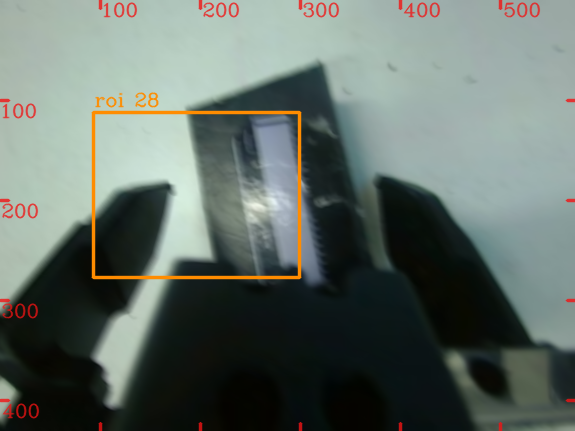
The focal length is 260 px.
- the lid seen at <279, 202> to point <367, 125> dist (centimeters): 4.9
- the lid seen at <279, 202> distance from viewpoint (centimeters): 8.2
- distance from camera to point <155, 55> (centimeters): 11.4
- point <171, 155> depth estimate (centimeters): 11.3
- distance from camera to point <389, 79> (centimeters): 9.9
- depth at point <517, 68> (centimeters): 9.2
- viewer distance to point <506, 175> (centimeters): 9.3
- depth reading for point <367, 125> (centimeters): 10.1
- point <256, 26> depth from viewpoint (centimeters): 10.7
